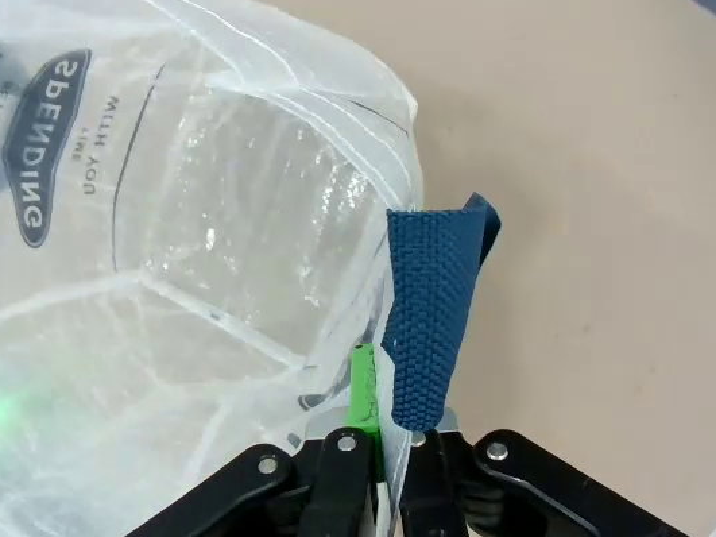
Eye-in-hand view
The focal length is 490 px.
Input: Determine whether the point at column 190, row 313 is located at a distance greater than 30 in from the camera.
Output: Nope.
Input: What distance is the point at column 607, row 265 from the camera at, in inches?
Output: 13.9
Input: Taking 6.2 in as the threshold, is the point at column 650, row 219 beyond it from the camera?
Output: Yep.
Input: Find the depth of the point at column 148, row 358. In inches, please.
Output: 13.2
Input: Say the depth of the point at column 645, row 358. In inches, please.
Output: 14.3
